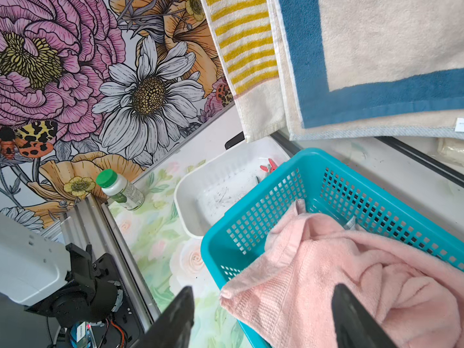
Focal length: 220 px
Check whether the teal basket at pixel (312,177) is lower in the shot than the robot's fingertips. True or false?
false
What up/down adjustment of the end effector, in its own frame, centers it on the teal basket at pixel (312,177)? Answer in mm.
down: 111 millimetres
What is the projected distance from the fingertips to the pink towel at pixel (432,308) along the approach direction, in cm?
10.1 centimetres
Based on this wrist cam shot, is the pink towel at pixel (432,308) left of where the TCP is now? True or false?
false
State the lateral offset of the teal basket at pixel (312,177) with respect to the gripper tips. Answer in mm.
right: 92 millimetres
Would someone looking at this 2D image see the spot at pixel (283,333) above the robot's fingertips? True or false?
false
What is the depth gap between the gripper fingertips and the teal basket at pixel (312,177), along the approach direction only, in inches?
11.9 inches
